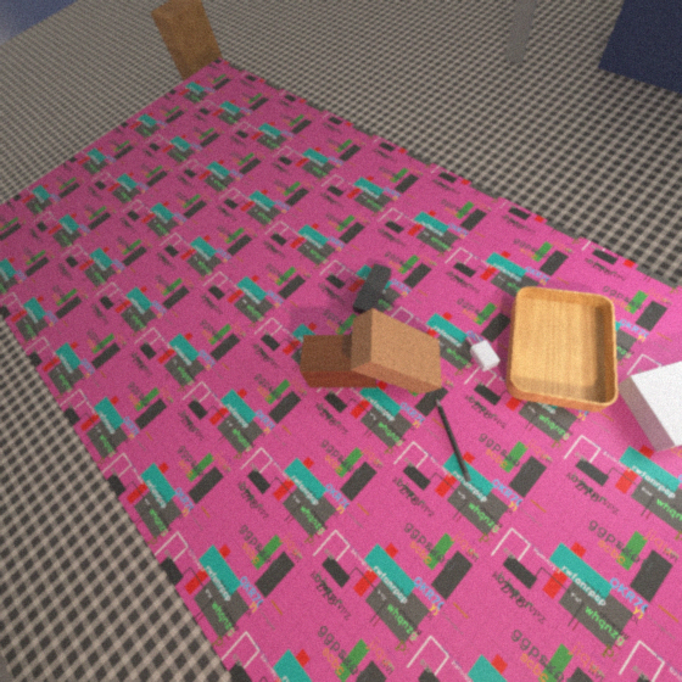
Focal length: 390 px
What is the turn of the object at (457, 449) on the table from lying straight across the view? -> About 76 deg
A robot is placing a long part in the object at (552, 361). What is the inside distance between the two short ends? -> About 6.6 in
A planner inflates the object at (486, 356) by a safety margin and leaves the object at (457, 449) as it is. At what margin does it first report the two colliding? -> About 3.2 in
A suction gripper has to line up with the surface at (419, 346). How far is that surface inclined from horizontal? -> About 46 deg
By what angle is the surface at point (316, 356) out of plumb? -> About 90 deg
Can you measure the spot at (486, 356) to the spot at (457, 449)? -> About 5.6 in
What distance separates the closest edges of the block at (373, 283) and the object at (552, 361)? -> About 8.0 in
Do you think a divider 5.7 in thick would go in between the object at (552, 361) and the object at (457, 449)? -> No
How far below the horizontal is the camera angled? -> About 62 deg
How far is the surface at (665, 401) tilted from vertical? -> About 90 deg
